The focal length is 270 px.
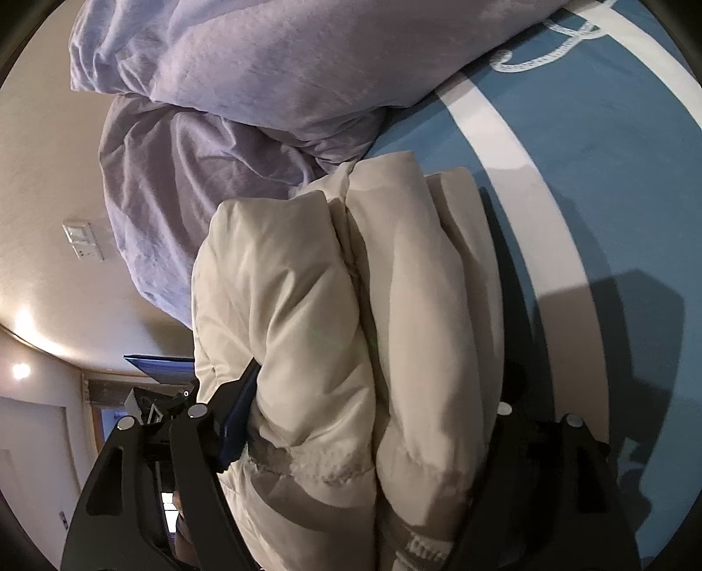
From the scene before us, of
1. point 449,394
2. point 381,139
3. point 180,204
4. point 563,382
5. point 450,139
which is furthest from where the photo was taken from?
point 180,204

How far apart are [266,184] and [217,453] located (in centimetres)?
25.9

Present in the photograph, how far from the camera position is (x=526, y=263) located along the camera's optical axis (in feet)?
0.359

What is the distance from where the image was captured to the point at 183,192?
0.860 ft

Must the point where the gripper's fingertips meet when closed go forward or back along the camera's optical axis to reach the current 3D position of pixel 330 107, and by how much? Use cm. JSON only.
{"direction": "forward", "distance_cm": 3.5}

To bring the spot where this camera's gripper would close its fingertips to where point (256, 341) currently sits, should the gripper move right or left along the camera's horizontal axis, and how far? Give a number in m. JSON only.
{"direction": "left", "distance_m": 0.032}

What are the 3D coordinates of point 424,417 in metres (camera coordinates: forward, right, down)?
(0.065, 0.020, 0.035)

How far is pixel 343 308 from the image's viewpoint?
0.084 m

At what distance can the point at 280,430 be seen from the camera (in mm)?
77

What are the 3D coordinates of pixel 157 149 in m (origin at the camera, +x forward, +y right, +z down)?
(0.225, -0.221, -0.156)

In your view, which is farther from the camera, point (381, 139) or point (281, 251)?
point (381, 139)

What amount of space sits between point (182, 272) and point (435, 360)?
0.383 m

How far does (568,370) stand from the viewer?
85mm

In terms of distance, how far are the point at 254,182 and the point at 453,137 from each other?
201 millimetres

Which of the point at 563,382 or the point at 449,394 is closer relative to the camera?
the point at 449,394

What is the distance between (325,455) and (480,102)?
0.197 meters

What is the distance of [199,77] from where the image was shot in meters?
0.127

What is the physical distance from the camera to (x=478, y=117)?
0.131 meters

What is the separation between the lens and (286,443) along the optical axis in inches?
3.01

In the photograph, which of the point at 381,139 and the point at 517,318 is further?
the point at 381,139

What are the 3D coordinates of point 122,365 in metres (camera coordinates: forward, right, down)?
(1.796, -2.127, 0.744)

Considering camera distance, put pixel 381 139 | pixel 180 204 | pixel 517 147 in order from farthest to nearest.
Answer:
pixel 180 204, pixel 381 139, pixel 517 147

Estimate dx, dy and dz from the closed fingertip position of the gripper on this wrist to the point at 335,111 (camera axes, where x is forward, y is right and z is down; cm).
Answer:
(4.0, -1.1, -16.4)

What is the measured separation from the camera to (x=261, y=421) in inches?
3.25

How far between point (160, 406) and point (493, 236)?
30.1cm

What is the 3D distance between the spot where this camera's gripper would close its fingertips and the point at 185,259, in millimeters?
294

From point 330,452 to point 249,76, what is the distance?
0.205 meters
